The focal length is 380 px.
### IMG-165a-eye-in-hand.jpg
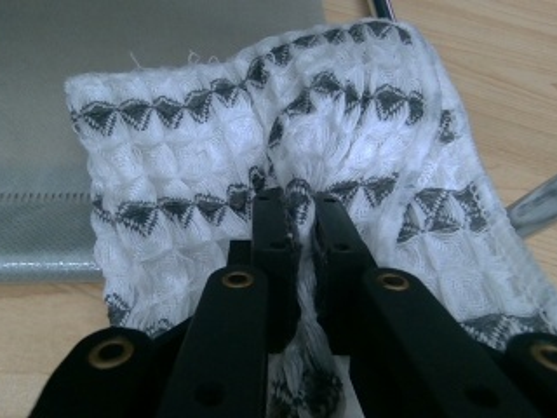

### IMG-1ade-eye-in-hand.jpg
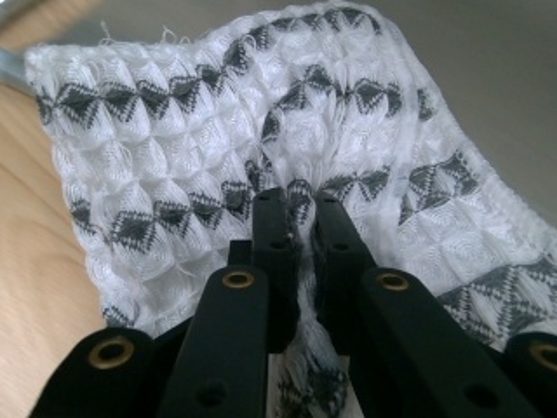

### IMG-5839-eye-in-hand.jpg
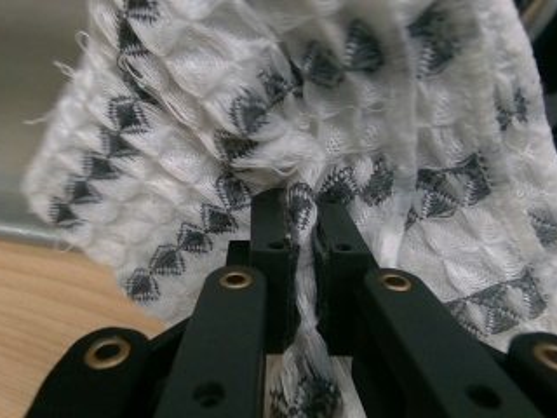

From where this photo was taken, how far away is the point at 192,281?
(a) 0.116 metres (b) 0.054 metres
(a) 0.116 metres
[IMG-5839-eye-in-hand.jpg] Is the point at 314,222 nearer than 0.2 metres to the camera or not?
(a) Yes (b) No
(a) Yes
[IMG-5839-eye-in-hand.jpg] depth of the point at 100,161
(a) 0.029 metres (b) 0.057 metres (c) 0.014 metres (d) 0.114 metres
(d) 0.114 metres
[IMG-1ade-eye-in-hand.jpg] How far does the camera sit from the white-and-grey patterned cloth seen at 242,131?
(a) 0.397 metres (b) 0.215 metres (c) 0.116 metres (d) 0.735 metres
(c) 0.116 metres
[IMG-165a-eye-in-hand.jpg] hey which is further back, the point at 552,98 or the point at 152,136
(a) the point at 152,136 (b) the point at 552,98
(b) the point at 552,98
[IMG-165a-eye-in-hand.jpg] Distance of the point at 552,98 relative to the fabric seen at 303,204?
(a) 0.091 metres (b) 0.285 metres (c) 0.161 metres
(c) 0.161 metres
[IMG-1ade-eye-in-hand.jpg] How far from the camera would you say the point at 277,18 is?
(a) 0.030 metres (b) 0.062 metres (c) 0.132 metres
(c) 0.132 metres
